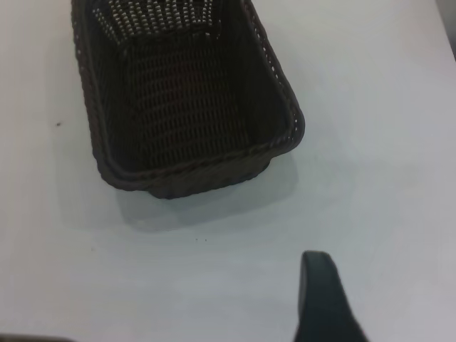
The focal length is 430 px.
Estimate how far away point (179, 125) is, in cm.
51.3
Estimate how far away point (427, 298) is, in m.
0.420
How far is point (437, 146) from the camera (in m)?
0.511
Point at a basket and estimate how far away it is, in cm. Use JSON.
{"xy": [179, 100], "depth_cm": 53.2}
